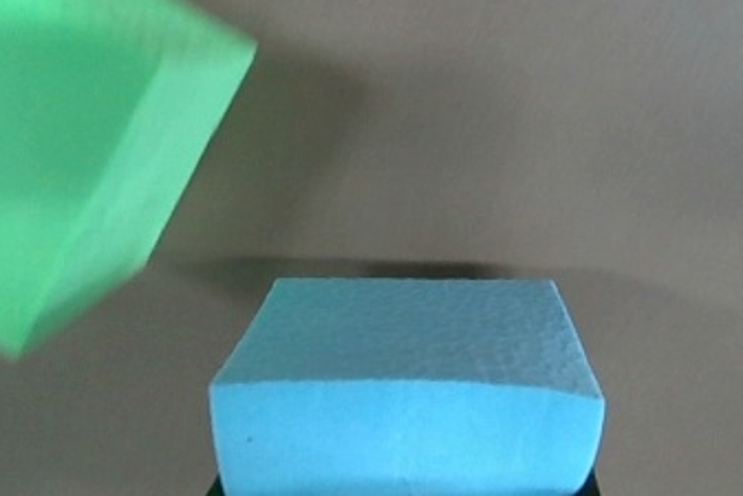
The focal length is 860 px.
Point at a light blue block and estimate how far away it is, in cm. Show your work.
Location: (404, 424)
Endpoints: (225, 487), (576, 487)
Span in the image = 576 - 225 = 351 px
Real span ~ 5.3 cm
Depth = focal length * real span / span in the image = 860 * 5.3 / 351 = 13.0 cm
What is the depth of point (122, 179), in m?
0.152
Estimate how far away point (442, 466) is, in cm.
12.4
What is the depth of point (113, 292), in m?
0.212
